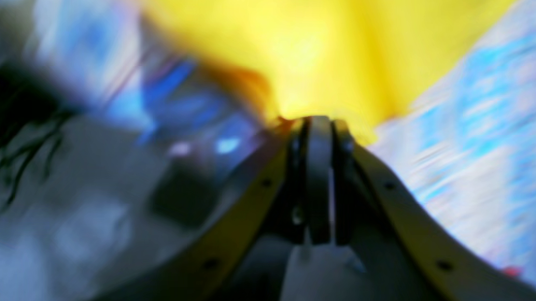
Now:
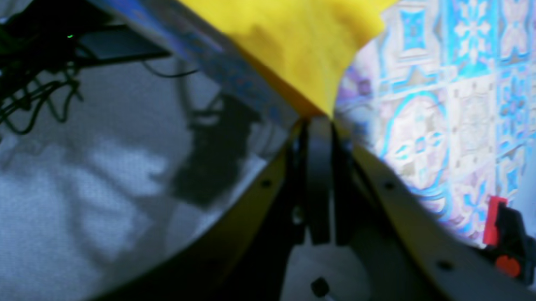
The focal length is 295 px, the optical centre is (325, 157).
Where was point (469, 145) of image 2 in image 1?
[483, 224]
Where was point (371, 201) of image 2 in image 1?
on the gripper
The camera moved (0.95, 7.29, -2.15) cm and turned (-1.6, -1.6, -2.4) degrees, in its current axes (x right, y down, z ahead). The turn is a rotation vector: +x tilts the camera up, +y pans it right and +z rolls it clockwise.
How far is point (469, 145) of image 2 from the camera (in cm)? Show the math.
Same point in image 1: (483, 224)
Lens distortion: small
With the camera's turn undone = (483, 224) rotated by (1.6, 1.6, 2.4) degrees = (490, 223)
Shift in y = 223 − 145 = 78 px
Pixels from centre = 223 − 157 = 66 px
Depth = (focal length × move down − pixels from centre × move ahead) / shift = (295 × 7.29 − 66 × (-2.15)) / 78 = (2150.55 − (-141.9)) / 78 = 2292.45 / 78 = 29.4 cm
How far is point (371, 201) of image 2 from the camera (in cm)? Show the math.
Same point in image 1: it moves with the camera, so can't triangulate
Depth ≈ 8.0 cm
